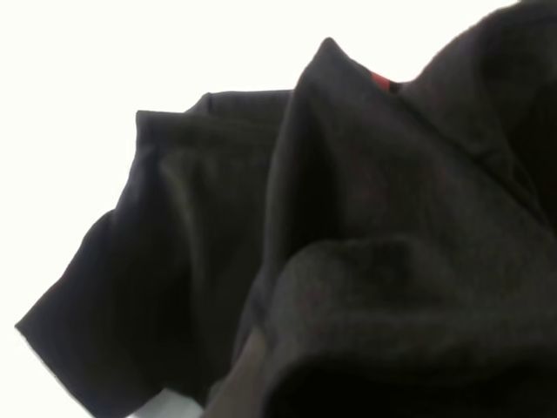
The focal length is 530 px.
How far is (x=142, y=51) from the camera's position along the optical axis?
0.34 meters

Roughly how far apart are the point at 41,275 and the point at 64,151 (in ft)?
0.27

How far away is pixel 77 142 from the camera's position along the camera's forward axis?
353mm

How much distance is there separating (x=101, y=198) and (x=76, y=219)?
0.02m

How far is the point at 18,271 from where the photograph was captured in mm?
355

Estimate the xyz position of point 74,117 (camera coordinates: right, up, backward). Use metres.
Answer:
(-0.139, 0.062, -0.360)

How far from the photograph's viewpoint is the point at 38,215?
0.36m

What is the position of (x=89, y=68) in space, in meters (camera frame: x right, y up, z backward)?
(-0.130, 0.097, -0.363)

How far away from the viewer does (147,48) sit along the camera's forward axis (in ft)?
1.11

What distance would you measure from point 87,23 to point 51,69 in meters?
0.04

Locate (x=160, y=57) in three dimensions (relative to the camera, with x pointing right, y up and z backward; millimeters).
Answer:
(-74, 95, -330)

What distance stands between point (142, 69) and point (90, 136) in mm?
56

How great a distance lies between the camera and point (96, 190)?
0.33 metres

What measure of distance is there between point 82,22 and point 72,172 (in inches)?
4.42

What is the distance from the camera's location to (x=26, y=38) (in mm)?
410

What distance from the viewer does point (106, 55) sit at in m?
0.36

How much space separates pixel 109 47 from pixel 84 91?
1.33 inches

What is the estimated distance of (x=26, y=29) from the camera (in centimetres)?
41.3
